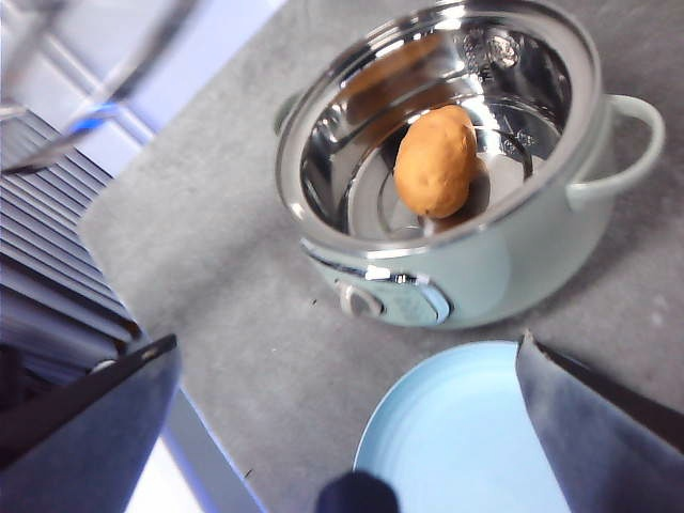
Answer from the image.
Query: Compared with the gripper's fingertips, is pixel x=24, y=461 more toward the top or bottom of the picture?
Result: Bottom
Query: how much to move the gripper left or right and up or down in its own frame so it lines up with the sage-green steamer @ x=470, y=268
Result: Right 7.5cm, then down 4.3cm
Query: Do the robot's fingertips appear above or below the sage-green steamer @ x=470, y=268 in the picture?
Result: Below
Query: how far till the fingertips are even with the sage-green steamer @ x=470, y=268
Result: 15.9cm
